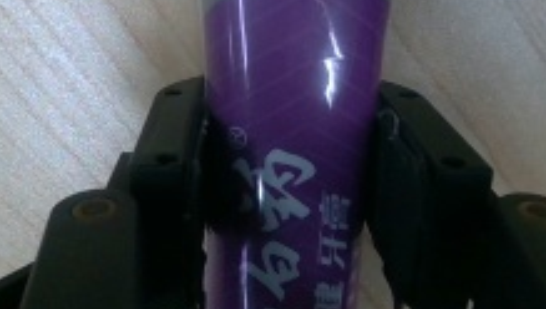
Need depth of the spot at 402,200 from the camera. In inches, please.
Depth: 3.0 inches.

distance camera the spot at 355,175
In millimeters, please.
It's about 77 millimeters away.

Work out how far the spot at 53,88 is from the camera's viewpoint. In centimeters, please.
The camera is 10.1 centimeters from the spot at 53,88.

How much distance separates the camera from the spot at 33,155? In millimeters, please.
Depth: 106 millimeters.

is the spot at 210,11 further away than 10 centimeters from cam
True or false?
false

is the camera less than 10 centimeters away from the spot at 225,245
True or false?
true

